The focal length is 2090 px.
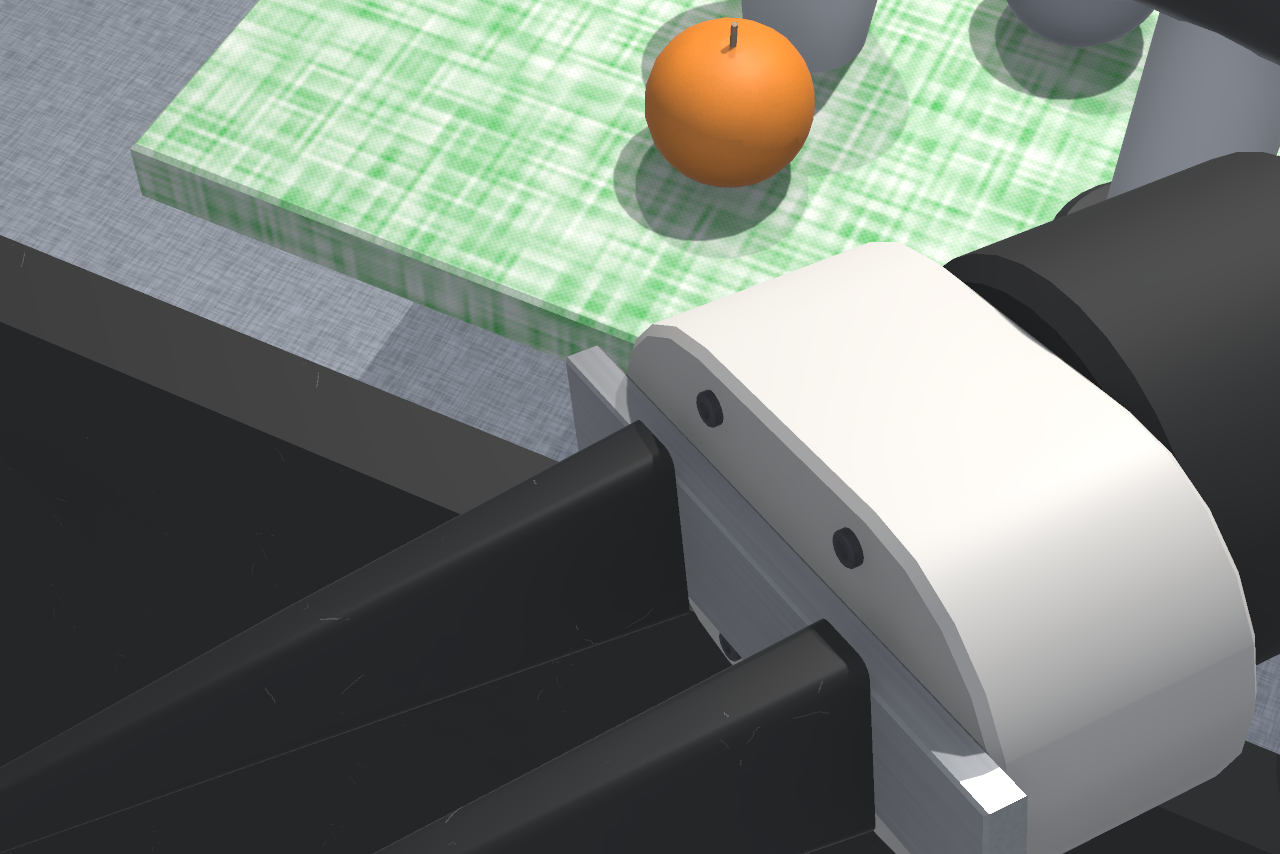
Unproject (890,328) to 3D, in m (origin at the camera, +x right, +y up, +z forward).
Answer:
(0.033, 0.013, 0.274)

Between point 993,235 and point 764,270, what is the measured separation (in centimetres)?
8.7

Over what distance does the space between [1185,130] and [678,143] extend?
189 mm

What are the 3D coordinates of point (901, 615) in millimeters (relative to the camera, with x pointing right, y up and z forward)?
(31, -22, 245)

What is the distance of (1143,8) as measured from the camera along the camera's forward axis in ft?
2.616

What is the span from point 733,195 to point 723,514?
1.701ft

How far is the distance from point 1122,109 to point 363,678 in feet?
1.980

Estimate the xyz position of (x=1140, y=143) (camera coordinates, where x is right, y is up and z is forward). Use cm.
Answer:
(15.9, 9.0, 66.5)

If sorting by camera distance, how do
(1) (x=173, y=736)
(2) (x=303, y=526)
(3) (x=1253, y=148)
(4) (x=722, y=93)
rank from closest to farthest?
1. (1) (x=173, y=736)
2. (2) (x=303, y=526)
3. (3) (x=1253, y=148)
4. (4) (x=722, y=93)

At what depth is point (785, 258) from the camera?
76.5 centimetres

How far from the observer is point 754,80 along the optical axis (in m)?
0.742

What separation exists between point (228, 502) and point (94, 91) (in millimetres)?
1713

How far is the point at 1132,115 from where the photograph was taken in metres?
0.673

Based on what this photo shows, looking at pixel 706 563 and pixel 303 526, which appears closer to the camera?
pixel 706 563

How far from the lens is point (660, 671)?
42.8 cm

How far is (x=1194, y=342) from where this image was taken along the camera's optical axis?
0.862ft

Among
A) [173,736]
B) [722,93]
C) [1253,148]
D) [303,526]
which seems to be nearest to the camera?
[173,736]

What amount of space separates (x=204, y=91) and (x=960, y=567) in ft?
2.052

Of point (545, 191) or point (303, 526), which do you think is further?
point (545, 191)

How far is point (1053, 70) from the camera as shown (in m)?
0.824

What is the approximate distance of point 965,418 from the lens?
25.7 centimetres

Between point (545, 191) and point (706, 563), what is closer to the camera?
point (706, 563)

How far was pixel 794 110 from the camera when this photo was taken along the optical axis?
75.0 centimetres
